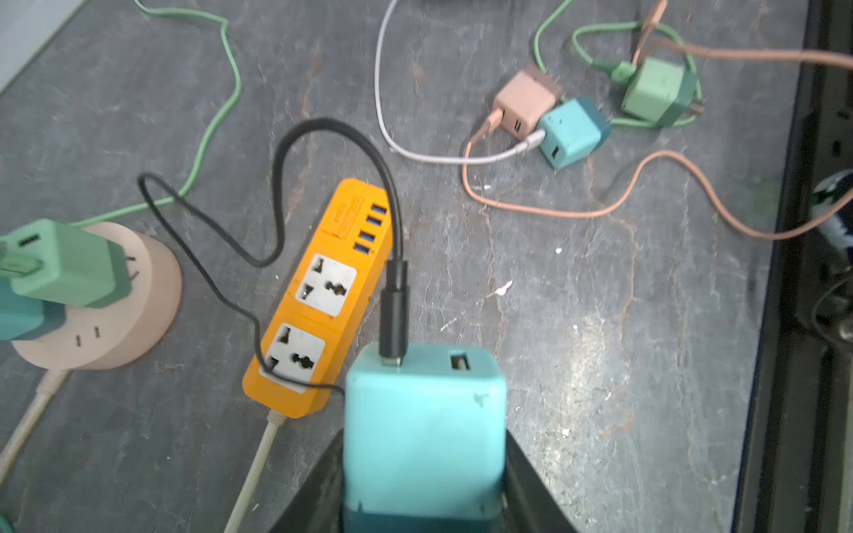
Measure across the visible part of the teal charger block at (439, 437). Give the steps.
Actual size ≈ 3.9 cm
Endpoints: (343, 435), (505, 440)
Size in the image = sqrt((505 - 343)^2 + (440 - 435)^2) = 162 px
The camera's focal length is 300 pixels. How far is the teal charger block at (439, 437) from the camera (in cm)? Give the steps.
Distance from the camera = focal length * actual size / size in the image = 300 * 3.9 / 162 = 7.2 cm
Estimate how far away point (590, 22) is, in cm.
30.1
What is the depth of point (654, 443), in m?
0.207
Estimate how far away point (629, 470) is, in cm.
20.3
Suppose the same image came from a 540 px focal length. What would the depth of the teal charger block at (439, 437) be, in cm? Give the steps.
Distance from the camera = focal length * actual size / size in the image = 540 * 3.9 / 162 = 13.0 cm
